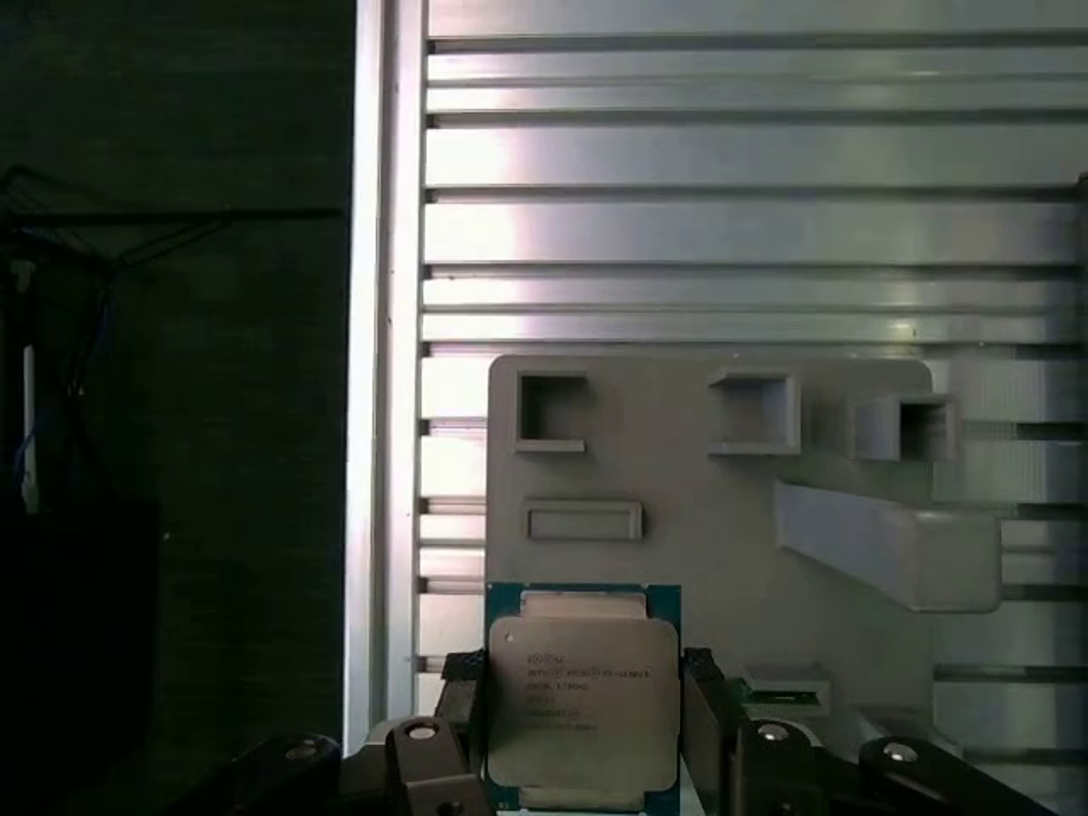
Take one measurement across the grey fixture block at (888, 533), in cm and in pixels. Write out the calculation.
Actual size ≈ 2.7 cm
Edge pixels: (880, 591), (894, 502)
Apparent size = sqrt((894 - 880)^2 + (591 - 502)^2) = 90 px
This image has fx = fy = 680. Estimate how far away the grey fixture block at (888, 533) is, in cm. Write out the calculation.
Depth = focal length * actual size / apparent size = 680 * 2.7 / 90 = 20.4 cm
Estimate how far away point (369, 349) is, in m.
0.34
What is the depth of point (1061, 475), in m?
0.33
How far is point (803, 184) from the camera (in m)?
0.34
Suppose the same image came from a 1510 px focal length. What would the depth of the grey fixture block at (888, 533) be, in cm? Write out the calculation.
Depth = focal length * actual size / apparent size = 1510 * 2.7 / 90 = 45.3 cm
